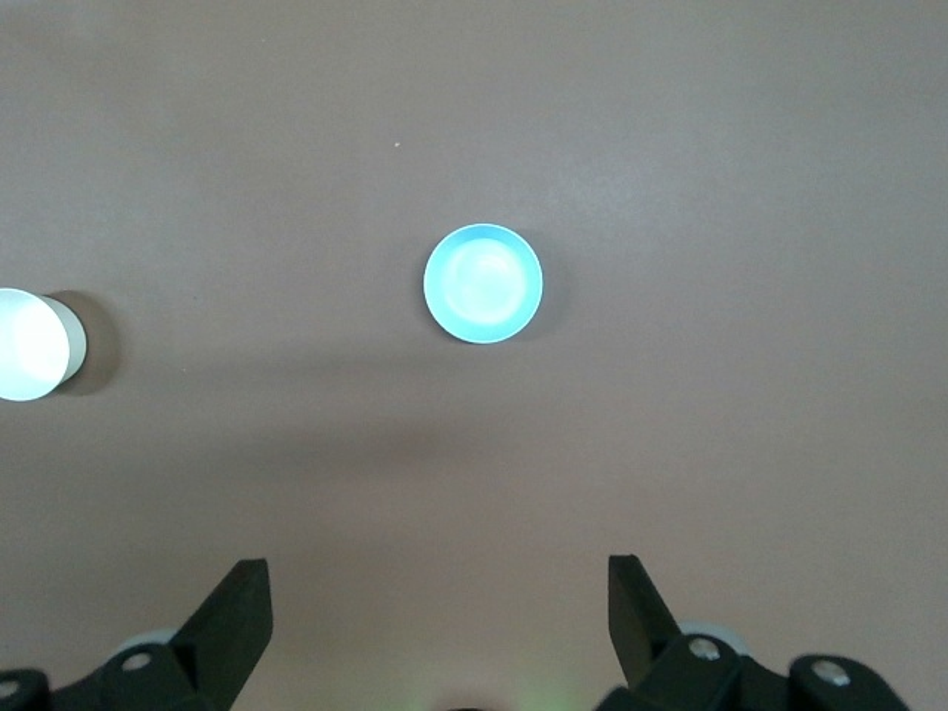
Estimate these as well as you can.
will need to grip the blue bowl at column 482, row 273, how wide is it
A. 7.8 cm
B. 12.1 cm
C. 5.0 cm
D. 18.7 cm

B. 12.1 cm

